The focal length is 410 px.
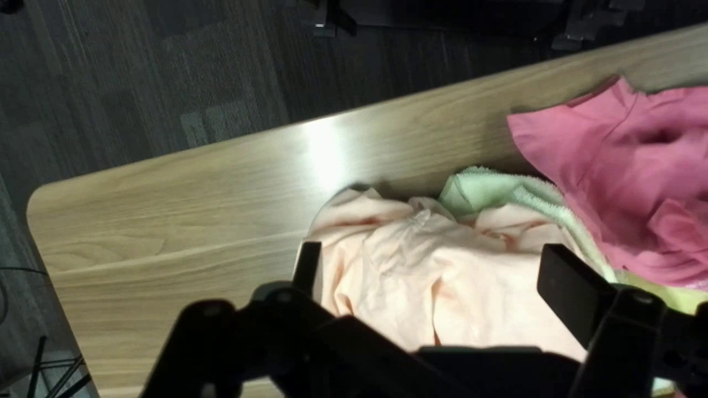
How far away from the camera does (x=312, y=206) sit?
0.421m

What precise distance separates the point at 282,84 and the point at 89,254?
30.79 inches

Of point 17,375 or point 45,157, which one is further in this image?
point 17,375

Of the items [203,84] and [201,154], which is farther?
[203,84]

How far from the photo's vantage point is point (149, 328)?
50.9 centimetres

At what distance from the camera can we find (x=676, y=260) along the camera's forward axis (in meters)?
0.299

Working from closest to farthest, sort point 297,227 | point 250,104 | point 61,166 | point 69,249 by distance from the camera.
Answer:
point 297,227
point 69,249
point 250,104
point 61,166

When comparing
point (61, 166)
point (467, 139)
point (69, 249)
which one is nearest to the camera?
point (467, 139)

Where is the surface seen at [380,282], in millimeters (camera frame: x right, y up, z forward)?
(20, -65, 325)

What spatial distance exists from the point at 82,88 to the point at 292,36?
0.735 metres

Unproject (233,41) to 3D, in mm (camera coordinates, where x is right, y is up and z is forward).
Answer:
(-349, 459, 1160)

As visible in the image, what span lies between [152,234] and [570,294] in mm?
455

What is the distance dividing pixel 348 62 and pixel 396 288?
0.912 metres

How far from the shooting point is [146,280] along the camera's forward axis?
19.33 inches

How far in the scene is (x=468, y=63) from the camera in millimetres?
1044

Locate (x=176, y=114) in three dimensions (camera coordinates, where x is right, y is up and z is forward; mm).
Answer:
(-557, 271, 1257)

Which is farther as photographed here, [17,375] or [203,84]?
[17,375]

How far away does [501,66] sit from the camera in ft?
3.377

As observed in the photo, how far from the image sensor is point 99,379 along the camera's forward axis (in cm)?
54.9

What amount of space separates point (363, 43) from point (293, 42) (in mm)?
197

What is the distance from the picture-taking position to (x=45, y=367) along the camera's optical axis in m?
1.549

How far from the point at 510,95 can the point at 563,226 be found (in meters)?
0.126

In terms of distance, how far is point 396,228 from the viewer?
0.324m
